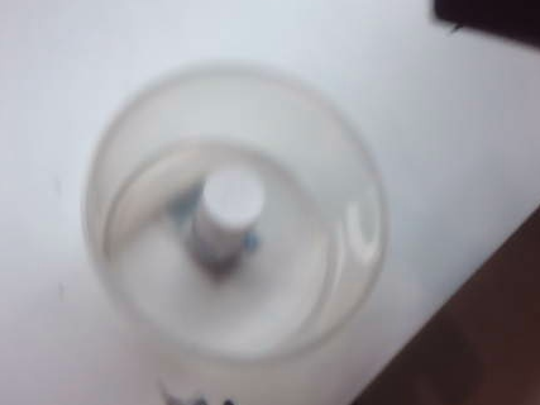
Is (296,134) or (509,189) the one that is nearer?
(296,134)

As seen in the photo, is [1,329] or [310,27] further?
[310,27]

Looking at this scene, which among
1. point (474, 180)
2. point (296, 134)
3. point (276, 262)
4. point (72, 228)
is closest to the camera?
point (72, 228)

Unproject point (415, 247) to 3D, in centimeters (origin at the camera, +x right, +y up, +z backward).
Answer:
(9.9, -3.1, -39.1)

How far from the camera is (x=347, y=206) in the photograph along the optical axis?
1.273 feet

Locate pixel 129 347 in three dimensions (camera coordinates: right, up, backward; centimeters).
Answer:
(-7.8, -8.1, -32.2)

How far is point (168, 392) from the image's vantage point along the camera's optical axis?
0.319 meters

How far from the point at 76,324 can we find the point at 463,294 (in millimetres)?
1052

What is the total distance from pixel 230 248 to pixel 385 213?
0.396 ft

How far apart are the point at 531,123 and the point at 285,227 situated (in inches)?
9.06

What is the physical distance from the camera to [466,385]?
1.157 meters

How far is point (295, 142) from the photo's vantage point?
15.50 inches

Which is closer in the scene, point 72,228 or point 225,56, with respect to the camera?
point 72,228

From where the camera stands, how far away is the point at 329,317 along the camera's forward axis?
35.9cm

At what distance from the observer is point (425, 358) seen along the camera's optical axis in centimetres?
115.4

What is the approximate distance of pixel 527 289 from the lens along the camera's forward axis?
126.9 cm

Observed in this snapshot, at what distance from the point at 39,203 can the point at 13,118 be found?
56 millimetres

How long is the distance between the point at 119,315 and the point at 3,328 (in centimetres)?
6.0

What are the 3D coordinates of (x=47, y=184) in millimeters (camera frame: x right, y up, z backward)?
(-131, 11, -339)

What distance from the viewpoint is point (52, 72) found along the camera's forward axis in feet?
1.187

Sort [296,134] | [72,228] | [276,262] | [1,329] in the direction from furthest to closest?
[296,134] → [276,262] → [72,228] → [1,329]

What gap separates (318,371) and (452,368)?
91.2 centimetres

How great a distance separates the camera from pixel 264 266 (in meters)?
0.358
